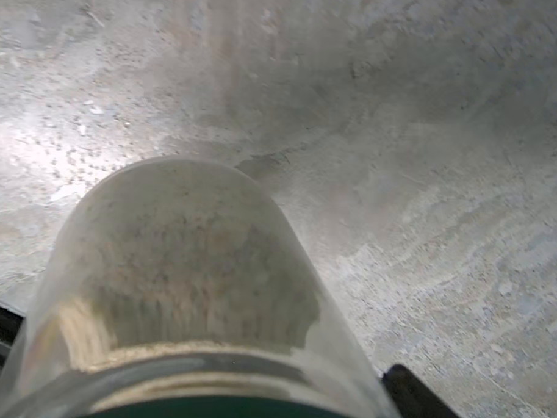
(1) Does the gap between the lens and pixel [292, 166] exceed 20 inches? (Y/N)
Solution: N
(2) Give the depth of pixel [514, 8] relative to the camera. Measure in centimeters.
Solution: 19.5 centimeters
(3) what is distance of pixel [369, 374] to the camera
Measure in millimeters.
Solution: 198 millimeters
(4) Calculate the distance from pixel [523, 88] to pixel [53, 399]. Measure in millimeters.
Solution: 216 millimeters
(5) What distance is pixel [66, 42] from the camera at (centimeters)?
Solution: 18.5 centimeters
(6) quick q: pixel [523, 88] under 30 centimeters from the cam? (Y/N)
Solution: Y
